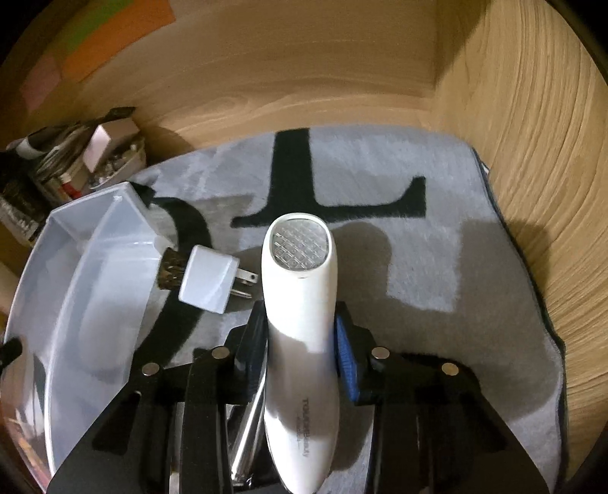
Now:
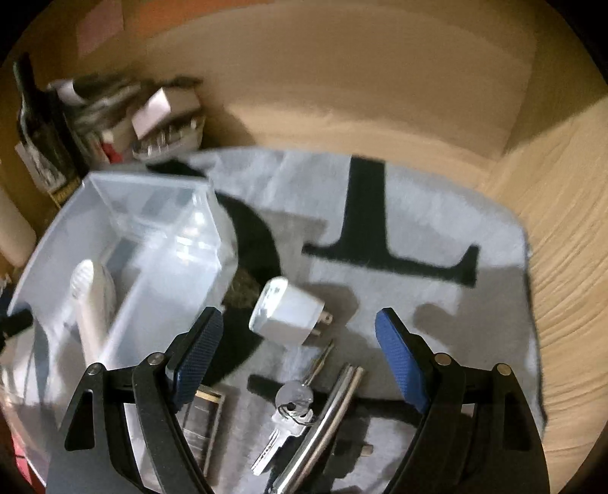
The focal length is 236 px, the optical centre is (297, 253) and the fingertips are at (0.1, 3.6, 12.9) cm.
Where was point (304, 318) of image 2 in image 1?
[219, 278]
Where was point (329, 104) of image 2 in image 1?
[246, 93]
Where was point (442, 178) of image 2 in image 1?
[372, 125]
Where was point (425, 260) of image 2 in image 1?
[359, 202]
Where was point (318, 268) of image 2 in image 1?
[246, 235]
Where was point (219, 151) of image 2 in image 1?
[159, 164]
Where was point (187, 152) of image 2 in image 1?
[133, 173]
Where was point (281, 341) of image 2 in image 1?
[207, 307]
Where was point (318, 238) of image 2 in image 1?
[245, 211]
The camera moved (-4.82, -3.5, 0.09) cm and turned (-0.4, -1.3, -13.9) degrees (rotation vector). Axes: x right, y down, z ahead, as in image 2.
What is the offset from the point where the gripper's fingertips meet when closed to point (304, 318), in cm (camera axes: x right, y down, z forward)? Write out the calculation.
In image 1: (219, 278)
Lens distortion: small
Without the rotation = (219, 278) rotated by (0.4, 1.3, 13.9) degrees = (221, 258)
Disparity in x = 221 - 304 = -83 px
Pixels from centre = 221 - 297 = -76 px
Depth = (focal length × move right - pixels from centre × move ahead) / disparity = (236 × (-4.82) - (-76) × 0.09) / (-83) = (-1137.52 - (-6.84)) / (-83) = -1130.68 / (-83) = 13.6 cm
Right of the camera = (x - centre x) × depth / focal length = (304 - 297) × 13.6 / 236 = 0.4 cm
Down from the camera = (y - centre y) × depth / focal length = (318 - 253) × 13.6 / 236 = 3.7 cm
From the fingertips = (right, down, depth) - fingertips = (0.4, 3.7, 13.6) - (0.1, 3.6, 12.9) = (0.3, 0.1, 0.7) cm
Would closing now pinch that exact spot? maybe
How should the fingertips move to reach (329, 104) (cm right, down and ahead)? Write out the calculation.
In image 1: (246, 93)
Lens distortion: too large to triangulate
Depth by eye ≈ 24.9 cm
Right of the camera ≈ 3.9 cm
Down from the camera ≈ -18.6 cm
From the fingertips = (right, down, depth) - fingertips = (3.9, -18.6, 24.9) - (0.1, 3.6, 12.9) = (3.8, -22.2, 12.0) cm
Would closing now pinch that exact spot? no
